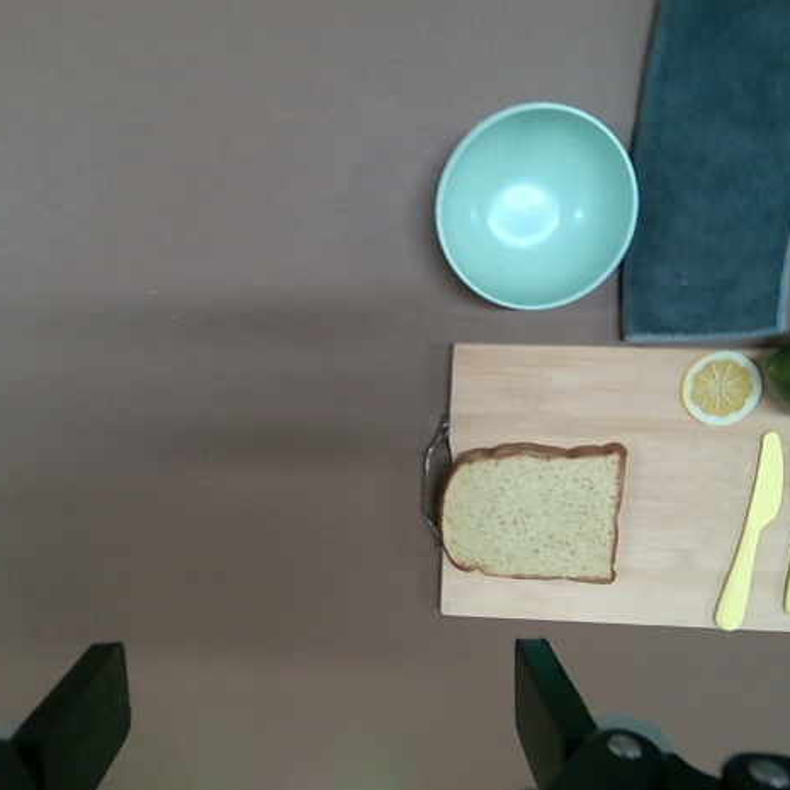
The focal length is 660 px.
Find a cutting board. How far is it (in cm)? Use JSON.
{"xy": [549, 395], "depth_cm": 51.4}
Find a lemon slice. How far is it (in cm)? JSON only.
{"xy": [722, 383], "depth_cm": 49.8}
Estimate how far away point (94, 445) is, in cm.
55.8
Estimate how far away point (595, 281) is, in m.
0.450
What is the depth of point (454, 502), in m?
0.522
